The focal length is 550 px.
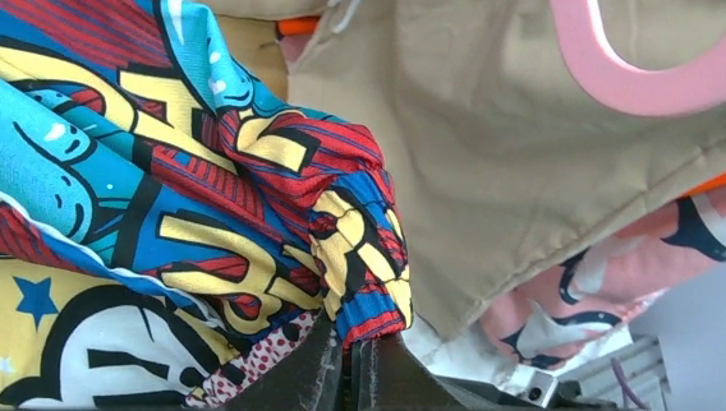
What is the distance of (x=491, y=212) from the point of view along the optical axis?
48.6 cm

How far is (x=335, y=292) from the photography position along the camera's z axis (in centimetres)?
12.1

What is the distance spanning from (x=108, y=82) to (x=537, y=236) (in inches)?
15.07

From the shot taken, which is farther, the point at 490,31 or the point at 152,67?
the point at 490,31

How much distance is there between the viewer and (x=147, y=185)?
0.148 meters

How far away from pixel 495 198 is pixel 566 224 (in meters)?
0.067

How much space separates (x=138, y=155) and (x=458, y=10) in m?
0.316

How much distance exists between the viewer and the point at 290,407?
75 mm

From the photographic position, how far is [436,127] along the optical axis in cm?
47.8

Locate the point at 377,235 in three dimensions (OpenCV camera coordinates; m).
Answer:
(0.003, 0.007, 0.127)

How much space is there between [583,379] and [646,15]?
54.6 centimetres

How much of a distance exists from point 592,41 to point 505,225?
0.965ft

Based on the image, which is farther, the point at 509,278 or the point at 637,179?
the point at 509,278

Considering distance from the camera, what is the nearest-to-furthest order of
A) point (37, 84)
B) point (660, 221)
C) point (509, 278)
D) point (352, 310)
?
point (352, 310), point (37, 84), point (660, 221), point (509, 278)

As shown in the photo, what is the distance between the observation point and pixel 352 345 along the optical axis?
0.106m

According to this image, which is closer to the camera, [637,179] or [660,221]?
[637,179]

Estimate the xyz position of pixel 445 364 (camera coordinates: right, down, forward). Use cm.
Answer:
(9.1, 17.5, 59.5)

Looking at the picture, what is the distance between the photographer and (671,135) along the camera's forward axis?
0.348 metres

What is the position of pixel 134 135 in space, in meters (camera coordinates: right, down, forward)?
(-0.059, -0.018, 0.147)

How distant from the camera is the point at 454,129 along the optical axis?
45.9 centimetres

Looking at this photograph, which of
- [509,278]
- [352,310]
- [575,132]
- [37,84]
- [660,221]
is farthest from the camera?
[509,278]

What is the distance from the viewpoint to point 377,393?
3.19 inches

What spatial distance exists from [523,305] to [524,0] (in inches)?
11.95
